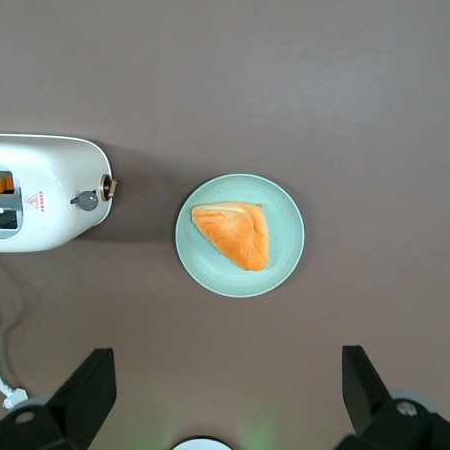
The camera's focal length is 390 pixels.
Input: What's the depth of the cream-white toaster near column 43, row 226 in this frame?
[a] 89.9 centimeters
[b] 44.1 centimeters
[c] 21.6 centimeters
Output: b
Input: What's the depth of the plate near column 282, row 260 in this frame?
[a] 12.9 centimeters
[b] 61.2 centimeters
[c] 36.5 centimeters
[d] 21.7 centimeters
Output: b
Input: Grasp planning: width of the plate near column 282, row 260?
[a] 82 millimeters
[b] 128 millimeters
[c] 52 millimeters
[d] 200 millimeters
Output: d
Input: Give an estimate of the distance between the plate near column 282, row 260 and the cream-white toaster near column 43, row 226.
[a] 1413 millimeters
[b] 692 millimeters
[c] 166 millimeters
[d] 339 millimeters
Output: d
